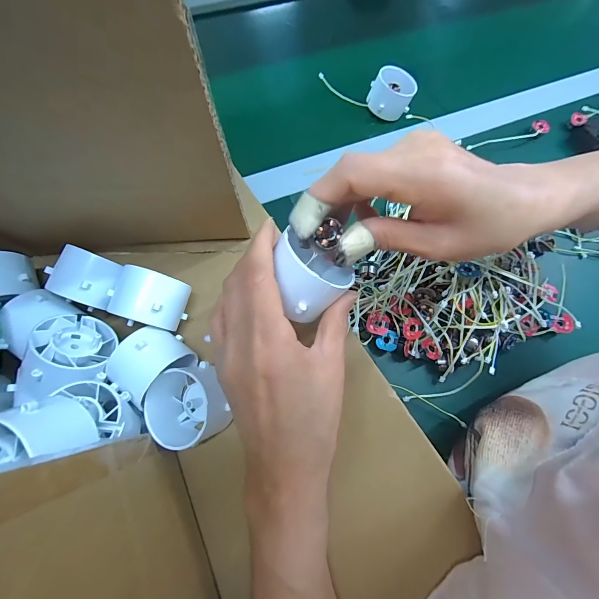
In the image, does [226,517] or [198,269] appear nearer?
[226,517]

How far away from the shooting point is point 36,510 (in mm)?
110

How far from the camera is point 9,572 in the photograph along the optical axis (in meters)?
0.095

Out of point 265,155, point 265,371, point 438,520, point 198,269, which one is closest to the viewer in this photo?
point 265,371

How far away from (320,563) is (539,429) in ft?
0.542

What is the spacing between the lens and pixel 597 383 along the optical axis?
21.4cm

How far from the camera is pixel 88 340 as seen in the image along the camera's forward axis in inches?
8.82

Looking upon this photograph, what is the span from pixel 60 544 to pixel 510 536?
0.646 ft

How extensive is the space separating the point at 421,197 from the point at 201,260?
188 mm

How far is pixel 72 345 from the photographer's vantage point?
8.44 inches

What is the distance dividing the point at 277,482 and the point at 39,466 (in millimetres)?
100

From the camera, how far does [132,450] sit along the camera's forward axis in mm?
184

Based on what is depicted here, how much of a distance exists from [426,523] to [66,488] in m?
0.197

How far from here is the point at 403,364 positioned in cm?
31.0

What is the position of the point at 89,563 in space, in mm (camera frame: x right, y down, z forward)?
(-79, 100, 122)

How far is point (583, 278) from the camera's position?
1.196 ft

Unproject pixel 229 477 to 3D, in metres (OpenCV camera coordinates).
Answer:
(-0.051, 0.129, 0.235)

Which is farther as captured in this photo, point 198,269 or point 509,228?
point 198,269

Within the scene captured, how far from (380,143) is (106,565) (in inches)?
17.03

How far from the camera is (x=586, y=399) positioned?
8.29 inches

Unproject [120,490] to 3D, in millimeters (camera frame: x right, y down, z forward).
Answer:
(-88, 94, 159)

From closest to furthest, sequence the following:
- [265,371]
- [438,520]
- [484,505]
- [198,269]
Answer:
[265,371], [484,505], [438,520], [198,269]

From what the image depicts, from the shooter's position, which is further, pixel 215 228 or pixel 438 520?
pixel 215 228
